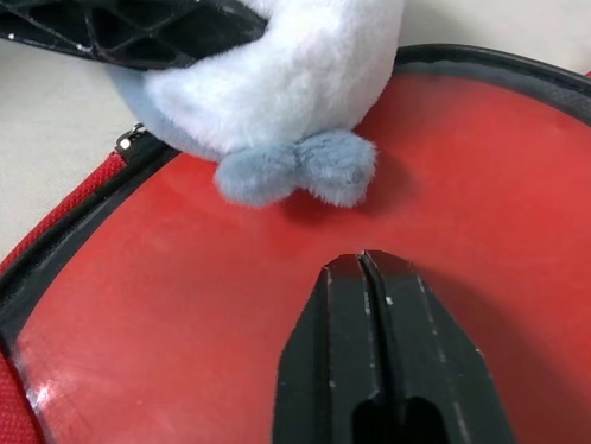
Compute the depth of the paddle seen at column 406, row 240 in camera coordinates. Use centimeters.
10.7 cm.

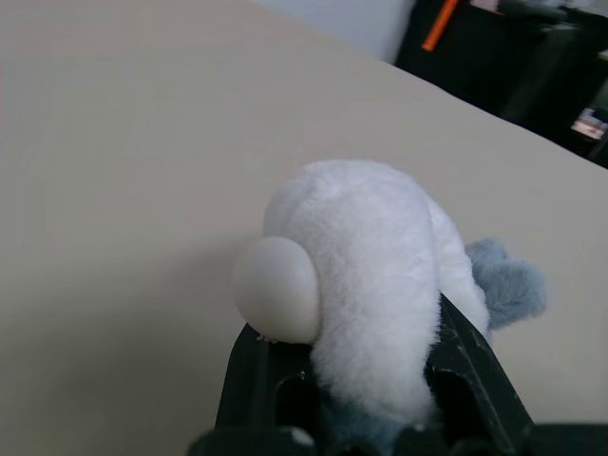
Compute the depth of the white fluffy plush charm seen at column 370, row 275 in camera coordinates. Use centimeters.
6.0 cm.

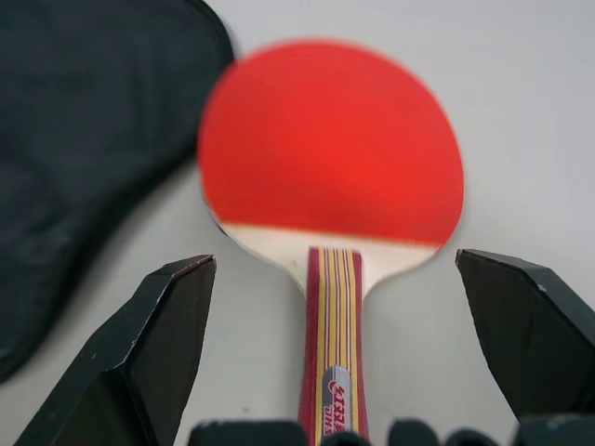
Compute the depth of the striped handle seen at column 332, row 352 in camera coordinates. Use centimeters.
15.5 cm.

